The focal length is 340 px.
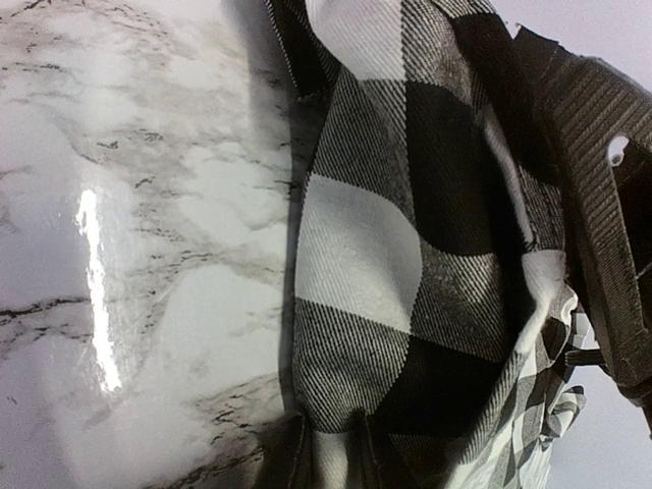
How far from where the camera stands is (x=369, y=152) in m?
0.085

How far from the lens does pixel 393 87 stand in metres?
0.070

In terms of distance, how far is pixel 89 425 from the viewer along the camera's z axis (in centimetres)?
5.5

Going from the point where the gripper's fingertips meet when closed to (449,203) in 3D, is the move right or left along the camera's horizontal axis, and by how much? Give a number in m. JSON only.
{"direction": "right", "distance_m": 0.025}

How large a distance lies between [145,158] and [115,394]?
0.176 ft

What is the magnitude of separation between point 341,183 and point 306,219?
0.046 ft

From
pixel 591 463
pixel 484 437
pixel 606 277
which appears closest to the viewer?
pixel 606 277

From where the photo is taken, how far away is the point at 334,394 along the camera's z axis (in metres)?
0.088

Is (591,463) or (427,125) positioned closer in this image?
(427,125)

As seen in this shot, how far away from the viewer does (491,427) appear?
0.271 feet

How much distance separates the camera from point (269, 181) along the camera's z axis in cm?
9.3

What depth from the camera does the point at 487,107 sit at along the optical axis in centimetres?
7.0

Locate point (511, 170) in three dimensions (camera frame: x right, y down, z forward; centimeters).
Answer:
(4.1, -1.8, 7.0)

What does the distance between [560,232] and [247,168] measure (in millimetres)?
81

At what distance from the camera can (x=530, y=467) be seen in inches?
13.97

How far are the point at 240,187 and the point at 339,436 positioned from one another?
7.4 cm

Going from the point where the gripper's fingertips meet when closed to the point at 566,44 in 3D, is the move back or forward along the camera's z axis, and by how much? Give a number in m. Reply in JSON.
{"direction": "forward", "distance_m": 0.179}

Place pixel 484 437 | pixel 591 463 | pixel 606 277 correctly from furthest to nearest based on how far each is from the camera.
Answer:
pixel 591 463 > pixel 484 437 > pixel 606 277

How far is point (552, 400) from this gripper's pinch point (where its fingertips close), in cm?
32.7

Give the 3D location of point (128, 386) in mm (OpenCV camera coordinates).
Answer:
(-45, 30, 63)

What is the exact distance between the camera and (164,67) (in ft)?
0.233

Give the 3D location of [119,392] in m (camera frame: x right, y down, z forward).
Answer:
(-0.047, 0.031, 0.061)

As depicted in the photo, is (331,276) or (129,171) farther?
(331,276)

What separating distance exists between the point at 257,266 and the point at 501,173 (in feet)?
0.215

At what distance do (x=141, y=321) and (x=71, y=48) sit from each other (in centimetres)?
6.6

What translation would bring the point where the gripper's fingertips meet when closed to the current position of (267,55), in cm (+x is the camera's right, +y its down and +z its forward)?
(-2.1, -11.4, 0.1)

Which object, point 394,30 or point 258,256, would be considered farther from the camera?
point 258,256
